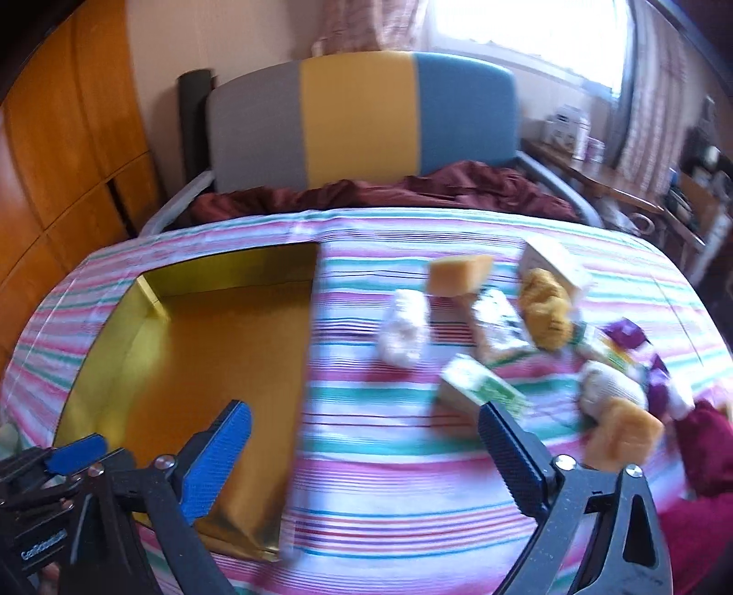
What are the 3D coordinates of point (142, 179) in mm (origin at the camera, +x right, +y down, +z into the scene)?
(-1049, -663, 888)

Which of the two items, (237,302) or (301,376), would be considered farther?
(237,302)

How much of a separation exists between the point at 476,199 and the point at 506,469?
581 millimetres

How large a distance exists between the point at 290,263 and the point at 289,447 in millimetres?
194

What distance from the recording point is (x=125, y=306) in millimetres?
266

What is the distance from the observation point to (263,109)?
714 millimetres

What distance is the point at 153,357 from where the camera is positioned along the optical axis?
25.7cm

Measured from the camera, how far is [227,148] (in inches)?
31.12

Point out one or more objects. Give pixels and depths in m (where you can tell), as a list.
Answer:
- tan plush (548, 311): 0.227 m
- striped cloth (390, 481): 0.172 m
- dark red blanket (390, 192): 0.464 m
- orange sponge (458, 273): 0.247 m
- wooden wardrobe (64, 151)

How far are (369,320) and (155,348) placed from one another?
25.5 centimetres

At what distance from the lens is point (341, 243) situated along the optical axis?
1.231 ft

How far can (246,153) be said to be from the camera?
2.647 ft

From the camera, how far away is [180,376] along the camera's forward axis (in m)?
0.238

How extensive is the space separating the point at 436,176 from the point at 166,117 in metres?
1.296

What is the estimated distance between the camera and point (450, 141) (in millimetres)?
770

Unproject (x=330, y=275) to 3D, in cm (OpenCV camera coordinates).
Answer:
(-4.1, -5.3, 32.6)

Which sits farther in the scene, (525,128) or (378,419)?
(525,128)
